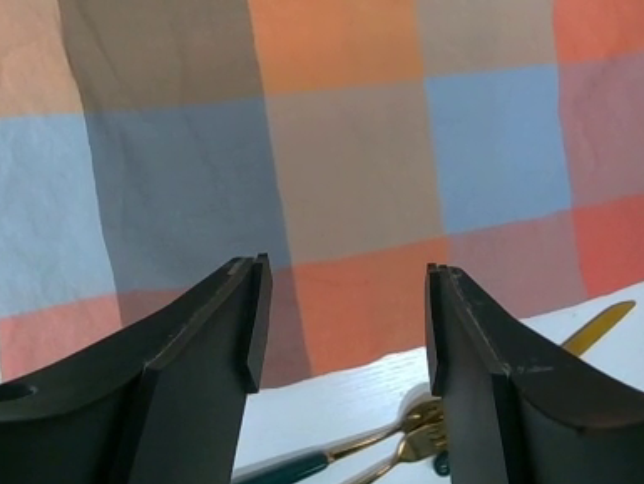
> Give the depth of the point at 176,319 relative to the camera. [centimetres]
about 10.9cm
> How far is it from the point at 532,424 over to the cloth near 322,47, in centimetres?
about 34.4cm
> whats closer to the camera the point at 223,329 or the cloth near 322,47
the point at 223,329
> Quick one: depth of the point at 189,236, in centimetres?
about 38.1cm
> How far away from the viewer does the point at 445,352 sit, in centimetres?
about 12.6cm
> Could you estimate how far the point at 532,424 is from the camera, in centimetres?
about 6.5cm
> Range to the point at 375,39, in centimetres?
about 39.1cm
